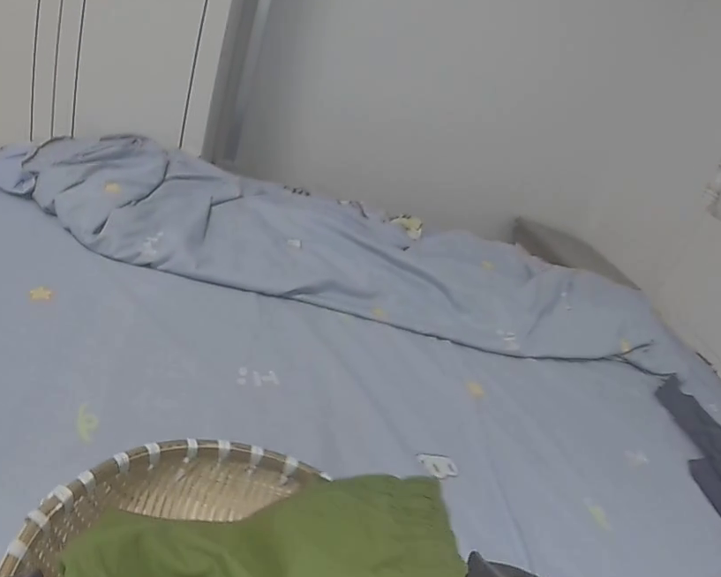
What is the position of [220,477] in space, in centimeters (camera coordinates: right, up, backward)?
(-10.2, -14.2, -31.2)

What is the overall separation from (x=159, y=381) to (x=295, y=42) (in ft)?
4.523

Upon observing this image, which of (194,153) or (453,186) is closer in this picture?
(194,153)

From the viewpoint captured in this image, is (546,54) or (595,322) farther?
(546,54)

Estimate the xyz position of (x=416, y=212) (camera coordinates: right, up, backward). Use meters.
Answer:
(0.226, 0.302, -1.842)

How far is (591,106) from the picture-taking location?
5.771ft

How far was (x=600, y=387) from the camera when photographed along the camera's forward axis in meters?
0.831

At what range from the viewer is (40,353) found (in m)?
0.410

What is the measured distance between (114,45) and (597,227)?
1968mm

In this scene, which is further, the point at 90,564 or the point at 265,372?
the point at 265,372

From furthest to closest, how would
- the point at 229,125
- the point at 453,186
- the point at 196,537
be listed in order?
the point at 453,186, the point at 229,125, the point at 196,537

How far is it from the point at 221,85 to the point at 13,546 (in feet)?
4.048

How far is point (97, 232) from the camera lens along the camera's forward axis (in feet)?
2.040

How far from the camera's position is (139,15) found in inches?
35.37

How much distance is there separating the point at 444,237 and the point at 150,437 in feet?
2.562

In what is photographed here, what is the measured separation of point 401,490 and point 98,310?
1.428ft

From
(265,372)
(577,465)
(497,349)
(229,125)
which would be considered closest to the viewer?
(265,372)

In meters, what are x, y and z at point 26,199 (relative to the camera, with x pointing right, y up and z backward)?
(-0.589, 0.180, -0.682)

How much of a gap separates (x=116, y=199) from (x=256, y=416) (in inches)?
18.45

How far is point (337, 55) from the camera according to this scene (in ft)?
4.955

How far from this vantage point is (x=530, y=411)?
2.174 ft

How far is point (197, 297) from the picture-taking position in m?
0.607

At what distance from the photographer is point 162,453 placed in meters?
0.287
